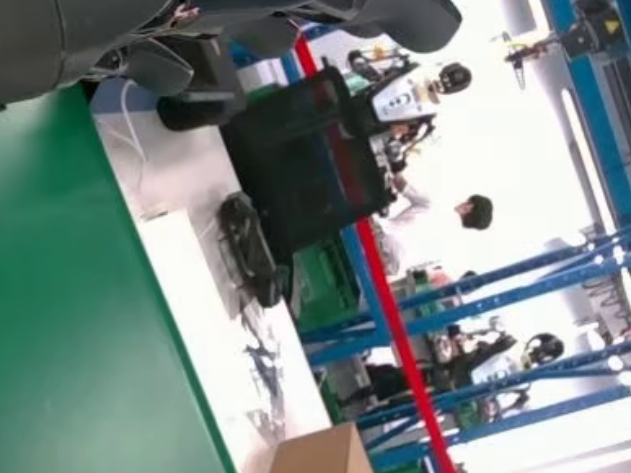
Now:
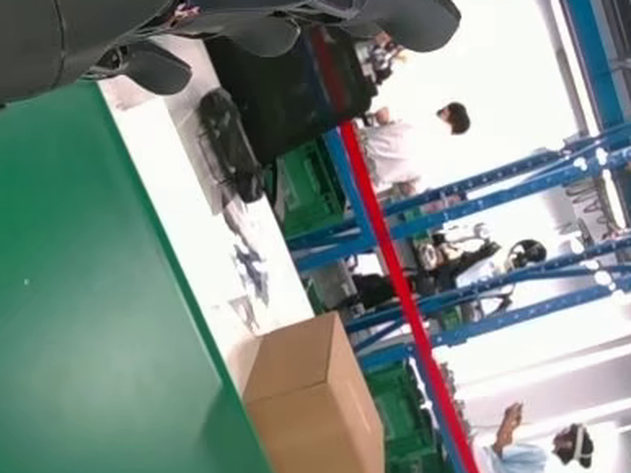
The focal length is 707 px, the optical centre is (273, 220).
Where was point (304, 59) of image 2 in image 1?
[319, 151]
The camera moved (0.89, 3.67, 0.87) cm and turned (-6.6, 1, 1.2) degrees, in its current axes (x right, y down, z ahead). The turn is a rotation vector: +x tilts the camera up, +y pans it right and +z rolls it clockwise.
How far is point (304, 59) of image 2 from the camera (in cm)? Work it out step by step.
Match in image 1: (319, 151)
Lens distortion: small
Corrected for the turn = (319, 151) rotated by (6.6, -1, -1.2) degrees = (305, 67)
Shift in y = 67 - 59 = 8 px, too small to triangulate
Depth by eye ≈ 201.5 cm
